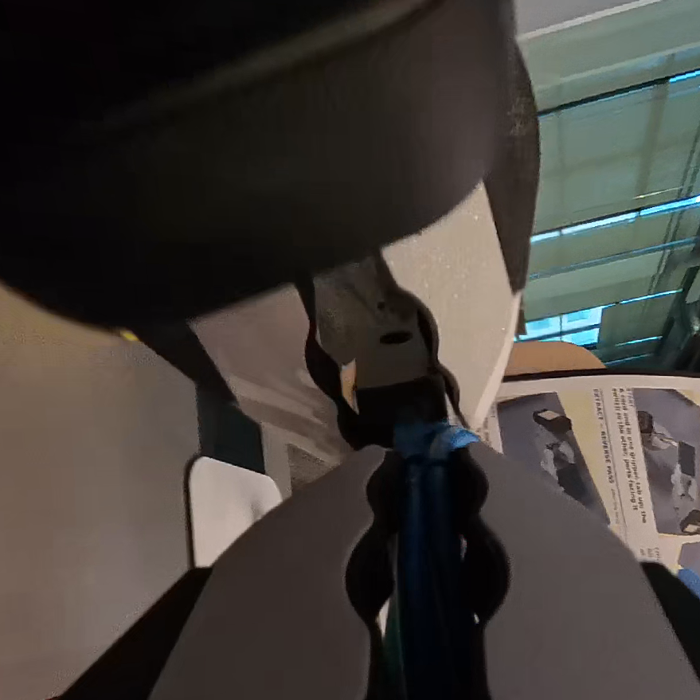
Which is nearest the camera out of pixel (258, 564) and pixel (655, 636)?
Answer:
Pixel (655, 636).
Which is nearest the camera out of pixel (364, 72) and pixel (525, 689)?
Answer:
Pixel (364, 72).
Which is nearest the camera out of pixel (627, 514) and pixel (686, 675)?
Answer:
Pixel (686, 675).
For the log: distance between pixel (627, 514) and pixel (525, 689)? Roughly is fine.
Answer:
18 in.
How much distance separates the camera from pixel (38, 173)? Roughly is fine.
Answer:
2 in.
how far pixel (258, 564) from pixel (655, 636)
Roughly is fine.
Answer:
2 in.
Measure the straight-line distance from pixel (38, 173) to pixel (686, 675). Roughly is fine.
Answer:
3 in.
